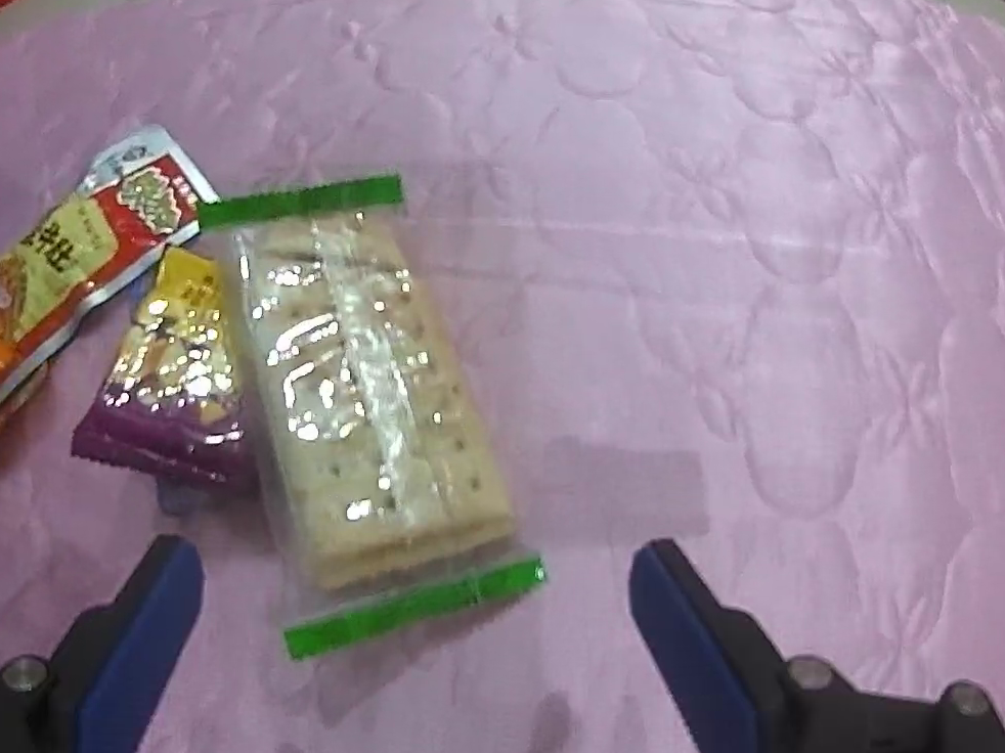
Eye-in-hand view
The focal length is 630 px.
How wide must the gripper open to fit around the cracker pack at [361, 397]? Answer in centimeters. About 5.9 centimeters across.
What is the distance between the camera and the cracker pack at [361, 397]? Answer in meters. About 0.164 meters.
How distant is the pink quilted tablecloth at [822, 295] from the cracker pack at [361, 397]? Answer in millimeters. approx 147 millimeters
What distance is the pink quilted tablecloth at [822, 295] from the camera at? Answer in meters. Looks like 0.169 meters.
